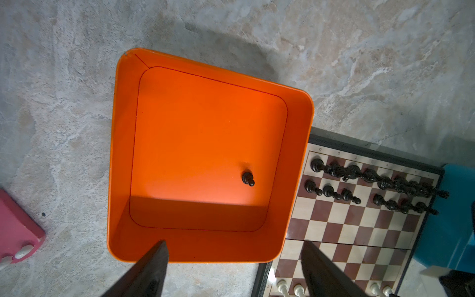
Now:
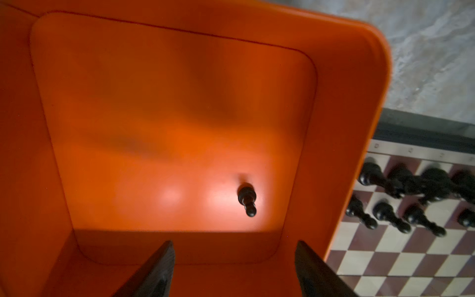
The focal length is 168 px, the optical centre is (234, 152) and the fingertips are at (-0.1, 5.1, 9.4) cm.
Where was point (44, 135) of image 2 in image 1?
[133, 130]
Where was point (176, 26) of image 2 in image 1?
[217, 79]
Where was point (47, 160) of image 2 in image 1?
[131, 144]
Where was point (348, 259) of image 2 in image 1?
[310, 227]
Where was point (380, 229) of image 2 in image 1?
[329, 205]
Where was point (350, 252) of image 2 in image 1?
[311, 222]
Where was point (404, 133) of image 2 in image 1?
[334, 143]
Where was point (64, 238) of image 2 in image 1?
[126, 201]
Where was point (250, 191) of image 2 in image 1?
[250, 173]
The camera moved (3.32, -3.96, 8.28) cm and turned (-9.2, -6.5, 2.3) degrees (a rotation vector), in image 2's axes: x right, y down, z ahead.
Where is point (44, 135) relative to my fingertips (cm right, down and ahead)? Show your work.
In image 1: (133, 130)
Lens distortion: small
Corrected for the turn = (133, 130) rotated by (9.2, 6.5, -2.3) degrees = (153, 108)
Disparity in x = 153 - 44 = 109 px
Pixels from centre = 153 - 234 = -81 px
Depth = (focal length × move right - pixels from centre × move ahead) / disparity = (168 × 3.32 - (-81) × 8.28) / 109 = (557.76 - (-670.68)) / 109 = 1228.44 / 109 = 11.3 cm
Right of the camera = (x - centre x) × depth / focal length = (44 - 234) × 11.3 / 168 = -12.8 cm
Down from the camera = (y - centre y) × depth / focal length = (135 - 152) × 11.3 / 168 = -1.1 cm
Offset = (right, down, depth) - fingertips = (-12.8, -1.1, 11.3) - (-0.1, 5.1, 9.4) = (-12.7, -6.2, 1.9) cm
Between the fingers? no
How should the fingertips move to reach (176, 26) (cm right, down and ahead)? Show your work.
In image 1: (217, 79)
Lens distortion: small
Corrected for the turn = (217, 79) rotated by (9.2, 6.5, -2.3) degrees = (232, 45)
Disparity in x = 232 - 176 = 56 px
Pixels from centre = 232 - 234 = -2 px
Depth = (focal length × move right - pixels from centre × move ahead) / disparity = (168 × 3.32 - (-2) × 8.28) / 56 = (557.76 - (-16.56)) / 56 = 574.32 / 56 = 10.3 cm
Right of the camera ≈ -3.6 cm
Down from the camera ≈ -7.3 cm
Offset = (right, down, depth) - fingertips = (-3.6, -7.3, 10.3) - (-0.1, 5.1, 9.4) = (-3.5, -12.4, 0.9) cm
Between the fingers? no
